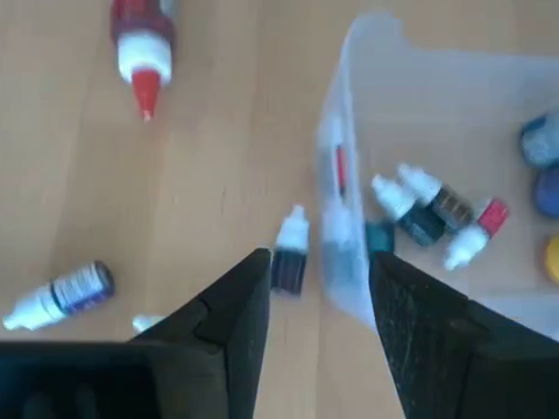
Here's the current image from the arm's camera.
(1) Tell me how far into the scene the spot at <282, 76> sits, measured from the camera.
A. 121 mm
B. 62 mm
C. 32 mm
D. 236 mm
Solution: D
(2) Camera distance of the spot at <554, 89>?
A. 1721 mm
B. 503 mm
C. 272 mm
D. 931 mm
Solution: C
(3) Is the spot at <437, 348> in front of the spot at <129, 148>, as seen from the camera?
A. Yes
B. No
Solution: A
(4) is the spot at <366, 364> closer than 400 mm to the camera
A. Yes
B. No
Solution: A
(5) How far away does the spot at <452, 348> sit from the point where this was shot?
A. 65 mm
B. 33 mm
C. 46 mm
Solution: A
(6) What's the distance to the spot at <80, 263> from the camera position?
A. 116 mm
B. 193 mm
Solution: B
